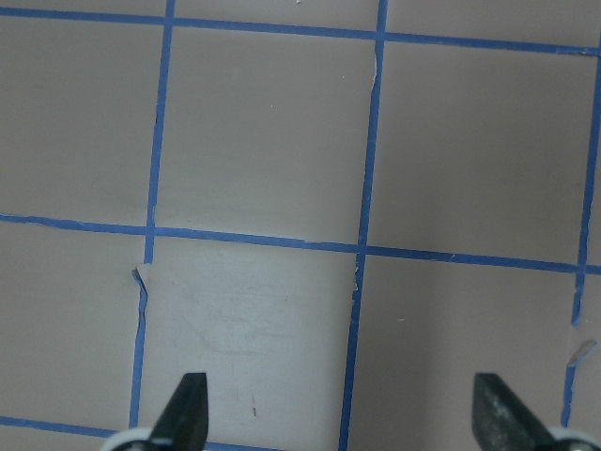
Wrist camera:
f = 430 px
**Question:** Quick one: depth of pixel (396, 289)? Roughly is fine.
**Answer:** The distance between the lens and pixel (396, 289) is 483 mm.

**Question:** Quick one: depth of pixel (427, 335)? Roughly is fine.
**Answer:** The distance between the lens and pixel (427, 335) is 482 mm.

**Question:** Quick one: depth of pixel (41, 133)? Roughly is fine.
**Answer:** The distance between the lens and pixel (41, 133) is 499 mm.

